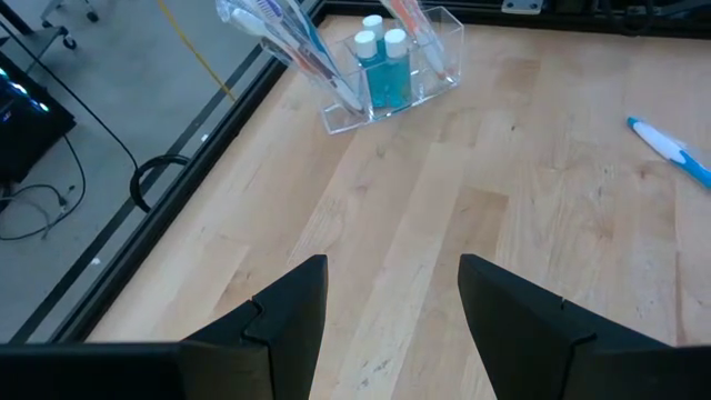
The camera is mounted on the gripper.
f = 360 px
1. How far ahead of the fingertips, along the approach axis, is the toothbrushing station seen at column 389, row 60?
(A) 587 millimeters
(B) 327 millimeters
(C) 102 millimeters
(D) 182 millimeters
B
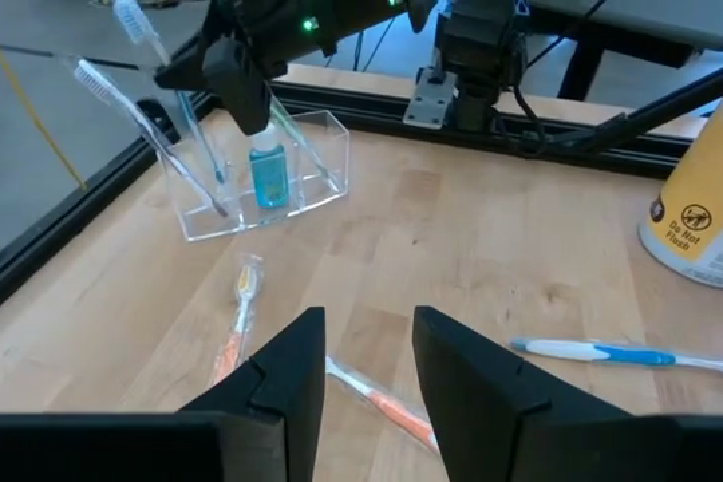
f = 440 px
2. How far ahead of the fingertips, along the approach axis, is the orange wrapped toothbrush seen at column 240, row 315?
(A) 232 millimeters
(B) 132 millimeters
A
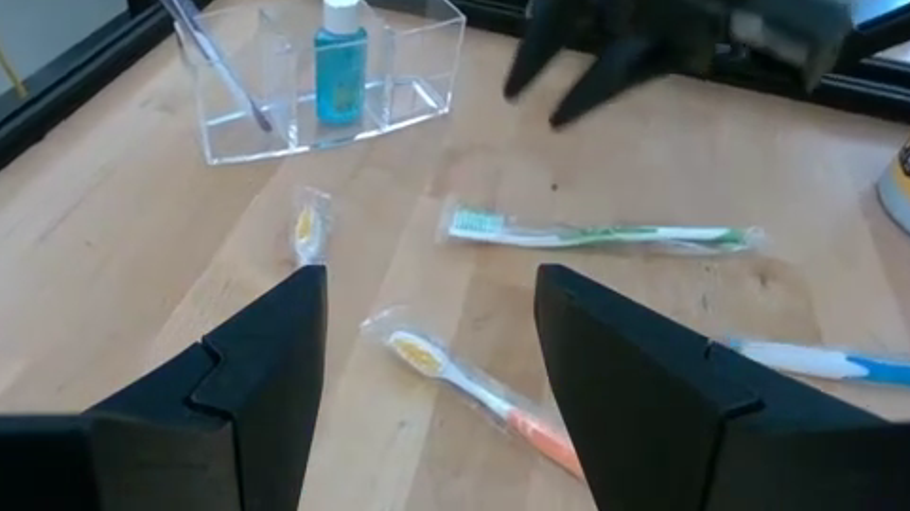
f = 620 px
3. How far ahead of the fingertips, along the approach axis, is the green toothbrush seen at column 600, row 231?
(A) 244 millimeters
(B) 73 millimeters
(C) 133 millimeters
A
